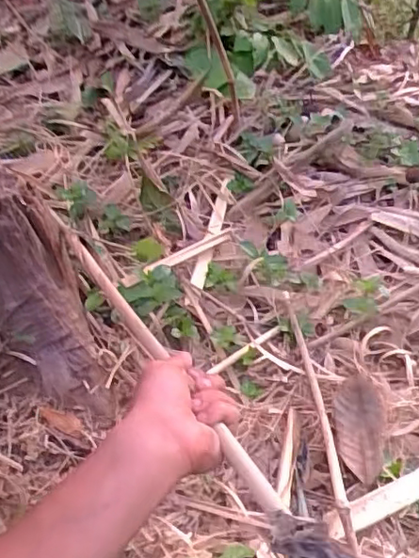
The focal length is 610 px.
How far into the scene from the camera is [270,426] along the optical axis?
0.826 m

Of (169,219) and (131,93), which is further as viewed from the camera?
(131,93)

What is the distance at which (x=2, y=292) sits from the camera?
79.3 cm

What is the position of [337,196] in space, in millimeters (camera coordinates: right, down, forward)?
(238, -153, 1151)

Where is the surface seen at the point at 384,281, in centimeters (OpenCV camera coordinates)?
(29.9, 0.5, 104.4)

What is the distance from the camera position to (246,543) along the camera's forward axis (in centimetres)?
71.5

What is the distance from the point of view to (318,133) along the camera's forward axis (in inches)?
48.63

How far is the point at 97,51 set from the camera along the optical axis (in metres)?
1.541

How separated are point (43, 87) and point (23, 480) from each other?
99.3 centimetres

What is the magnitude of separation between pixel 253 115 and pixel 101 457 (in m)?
1.025

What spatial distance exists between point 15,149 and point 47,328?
57.8cm

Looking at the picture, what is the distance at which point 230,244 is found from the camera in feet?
3.511

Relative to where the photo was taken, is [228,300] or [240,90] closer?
[228,300]

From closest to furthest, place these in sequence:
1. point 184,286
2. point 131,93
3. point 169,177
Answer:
point 184,286, point 169,177, point 131,93

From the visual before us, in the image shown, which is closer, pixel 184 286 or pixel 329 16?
pixel 184 286

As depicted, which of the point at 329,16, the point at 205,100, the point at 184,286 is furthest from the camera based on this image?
the point at 329,16

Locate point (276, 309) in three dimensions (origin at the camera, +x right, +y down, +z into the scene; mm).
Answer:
(108, 49, 989)

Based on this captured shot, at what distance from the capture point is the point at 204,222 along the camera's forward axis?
113.4 centimetres

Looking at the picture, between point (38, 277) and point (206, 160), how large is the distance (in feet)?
1.638

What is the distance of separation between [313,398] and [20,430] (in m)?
0.401

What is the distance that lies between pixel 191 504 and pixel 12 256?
0.382 m

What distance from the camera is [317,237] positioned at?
1.103 m

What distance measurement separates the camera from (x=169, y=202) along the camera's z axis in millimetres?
1077
